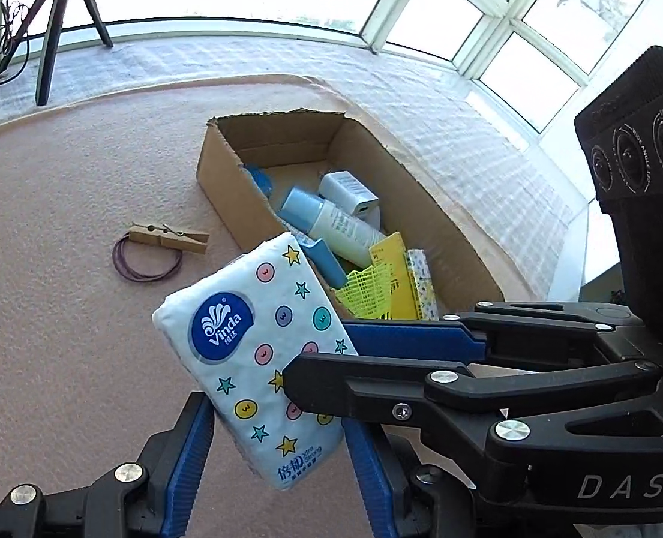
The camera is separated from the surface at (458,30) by 118.7 centimeters.
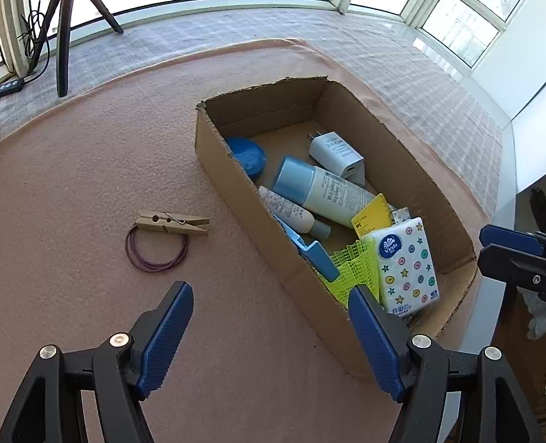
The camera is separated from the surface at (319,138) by 26.3 centimeters.
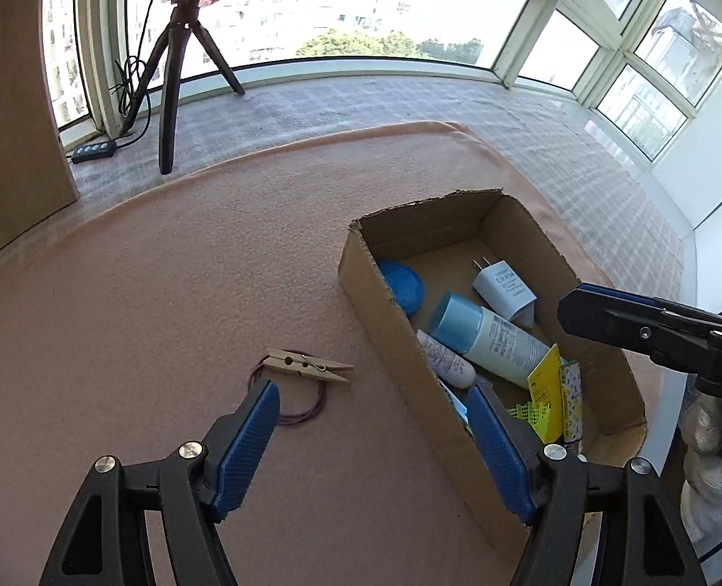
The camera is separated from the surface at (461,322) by 22.3 centimeters.
